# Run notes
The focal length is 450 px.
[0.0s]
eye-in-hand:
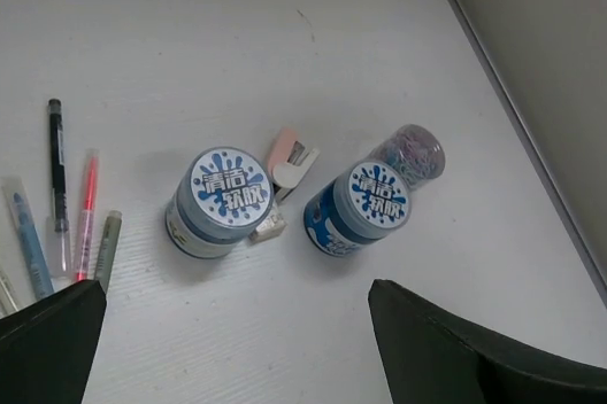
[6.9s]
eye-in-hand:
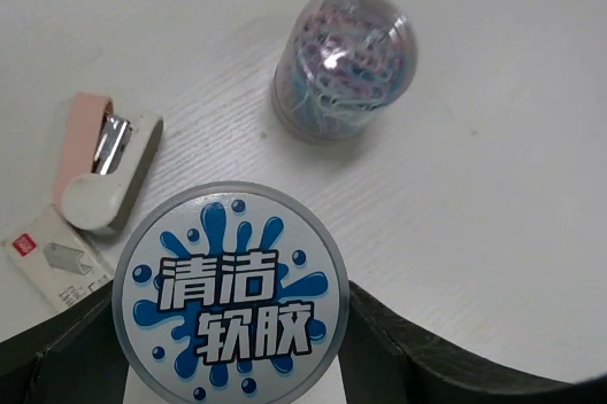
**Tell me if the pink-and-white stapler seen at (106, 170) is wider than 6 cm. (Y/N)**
N

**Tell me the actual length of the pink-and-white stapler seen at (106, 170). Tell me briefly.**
Measured along its longest side, the pink-and-white stapler seen at (106, 170) is about 5.8 cm.

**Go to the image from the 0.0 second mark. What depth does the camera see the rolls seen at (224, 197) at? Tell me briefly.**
The rolls seen at (224, 197) sits 30.6 cm from the camera.

